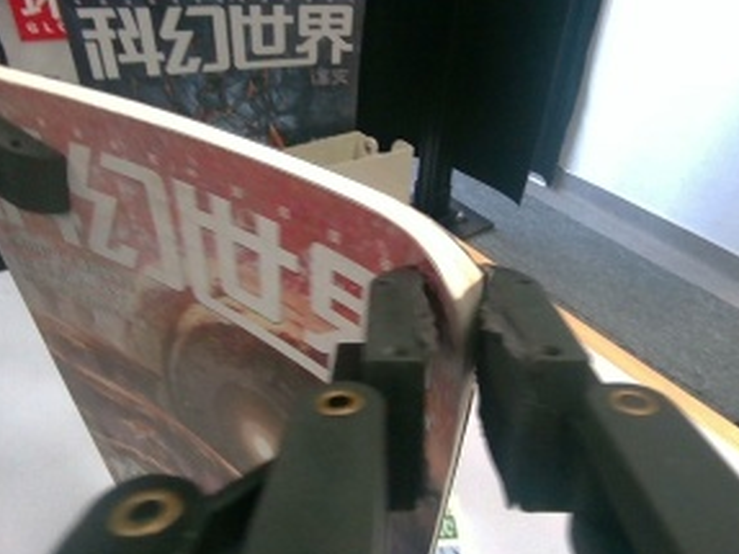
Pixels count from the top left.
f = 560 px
Compare the surface at (511,6) with the surface at (727,274): which one is closer to the camera? -> the surface at (511,6)
So how far away from us is the surface at (3,112) in this picture? -> 16.2 centimeters
Could you estimate how far the surface at (96,457) is from the camera? -> 37.7 centimeters
If you measured straight from the surface at (727,274) to the surface at (472,6) with a ruler, what would you get? -> 109.6 centimeters
I'd like the distance from the camera to the surface at (472,6). -> 140.5 centimeters
The surface at (384,289) is how far from the surface at (511,6)? -> 144.5 centimeters
